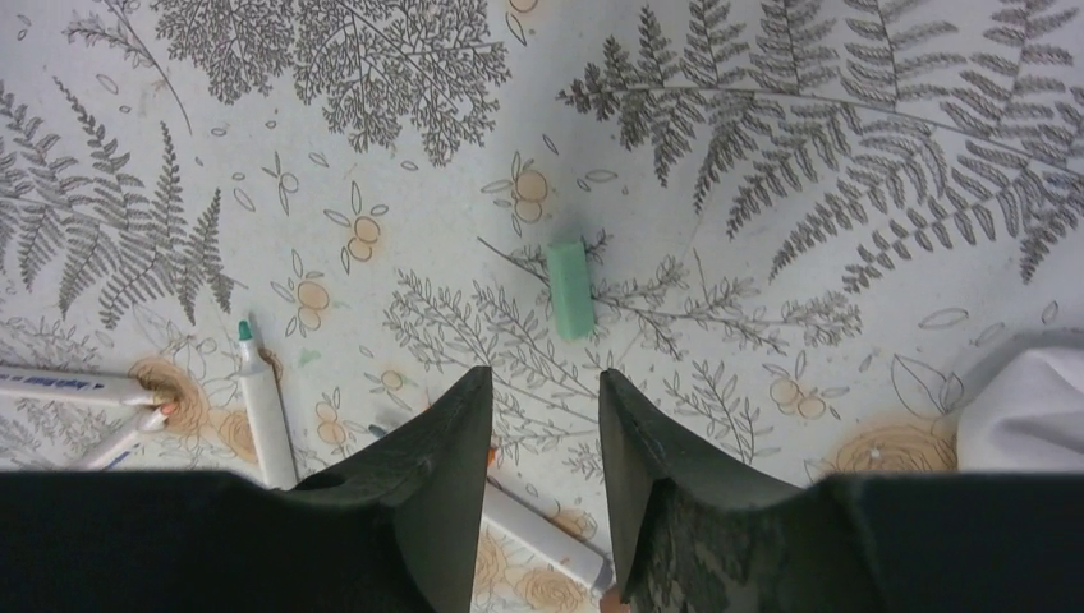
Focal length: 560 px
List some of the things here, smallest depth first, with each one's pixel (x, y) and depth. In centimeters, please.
white cloth: [1030, 415]; 15.5 cm
green rectangular block: [572, 300]; 17.9 cm
white marker: [577, 561]; 21.5 cm
white marker: [258, 387]; 21.7 cm
white marker: [17, 382]; 24.6 cm
white marker: [116, 446]; 25.0 cm

